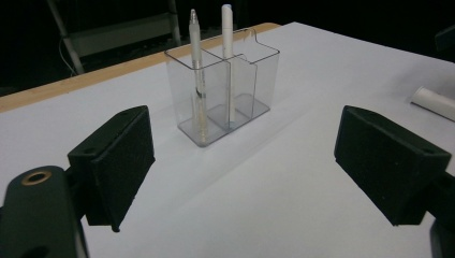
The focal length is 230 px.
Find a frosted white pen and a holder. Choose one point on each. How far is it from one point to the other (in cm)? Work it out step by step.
Frosted white pen: pixel (228, 26), depth ≈ 27.0 cm
Holder: pixel (215, 110), depth ≈ 25.9 cm
Gap across the image ≈ 10.0 cm
Depth gap = 27.0 − 25.9 = 1.1 cm
Total distance = √(gap across the image² + depth gap²) = √(10.0² + 1.1²) = 10.1 cm
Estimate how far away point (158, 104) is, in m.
0.354
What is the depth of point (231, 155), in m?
0.272
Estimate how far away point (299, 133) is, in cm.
30.1
